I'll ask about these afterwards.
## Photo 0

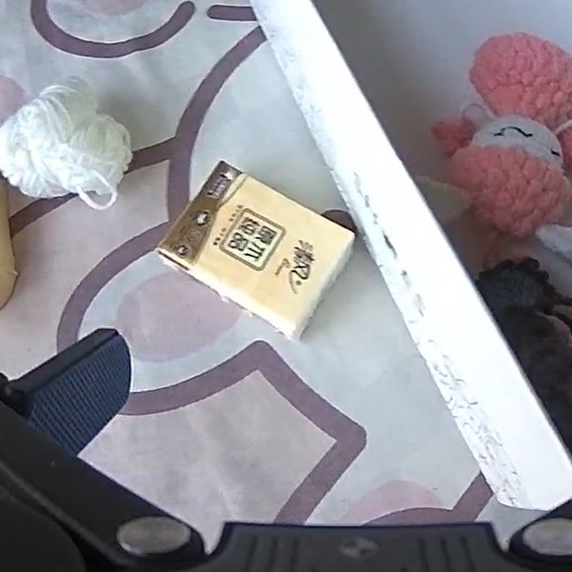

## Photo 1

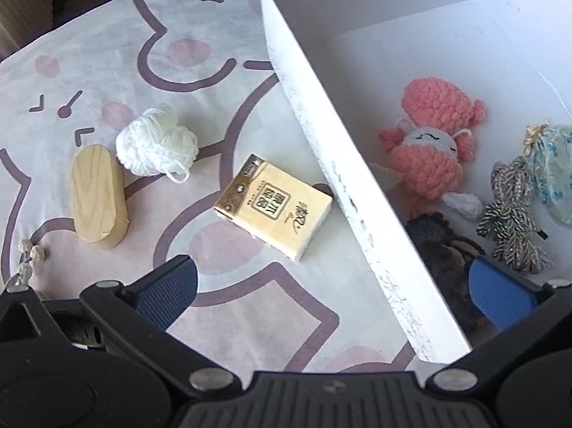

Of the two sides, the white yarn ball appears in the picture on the left.
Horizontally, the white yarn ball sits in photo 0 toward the left.
